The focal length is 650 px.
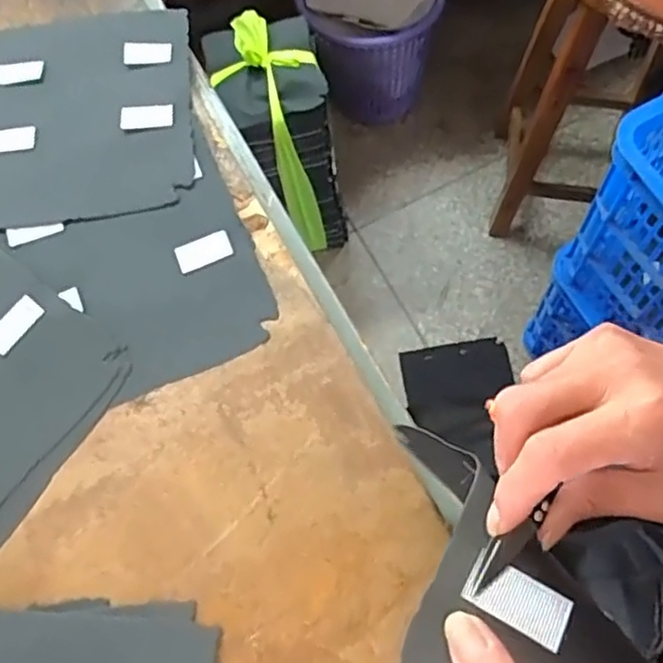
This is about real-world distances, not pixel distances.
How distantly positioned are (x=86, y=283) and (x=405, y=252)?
3.012 feet

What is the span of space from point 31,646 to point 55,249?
0.244m

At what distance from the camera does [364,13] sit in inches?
53.50

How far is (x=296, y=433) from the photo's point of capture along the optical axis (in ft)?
1.319

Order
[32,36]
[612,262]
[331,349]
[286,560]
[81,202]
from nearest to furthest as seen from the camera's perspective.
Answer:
[286,560] → [331,349] → [81,202] → [32,36] → [612,262]

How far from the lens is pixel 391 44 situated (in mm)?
1154

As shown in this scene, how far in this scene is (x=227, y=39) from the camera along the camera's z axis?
3.329ft

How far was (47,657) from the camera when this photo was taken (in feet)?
1.205

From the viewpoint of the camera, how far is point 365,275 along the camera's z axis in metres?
1.296

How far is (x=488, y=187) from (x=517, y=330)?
32.4 cm

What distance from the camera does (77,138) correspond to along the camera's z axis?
49.9 cm

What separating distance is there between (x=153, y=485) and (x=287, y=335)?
11.9 centimetres

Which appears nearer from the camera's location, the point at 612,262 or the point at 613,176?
the point at 613,176

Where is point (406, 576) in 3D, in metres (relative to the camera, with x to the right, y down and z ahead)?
(0.042, 0.135, 0.370)

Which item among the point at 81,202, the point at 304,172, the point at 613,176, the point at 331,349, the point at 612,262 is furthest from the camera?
the point at 304,172

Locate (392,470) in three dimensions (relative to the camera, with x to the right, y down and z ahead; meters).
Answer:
(0.037, 0.081, 0.391)

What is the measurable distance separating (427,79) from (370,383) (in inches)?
45.05

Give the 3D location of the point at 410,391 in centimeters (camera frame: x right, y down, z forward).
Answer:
(14.7, 10.9, 119.8)

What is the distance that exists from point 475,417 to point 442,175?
827mm

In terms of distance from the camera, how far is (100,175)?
481 millimetres

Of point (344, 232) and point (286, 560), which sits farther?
point (344, 232)

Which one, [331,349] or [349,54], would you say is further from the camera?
[349,54]

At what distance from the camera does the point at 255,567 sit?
37.9 cm
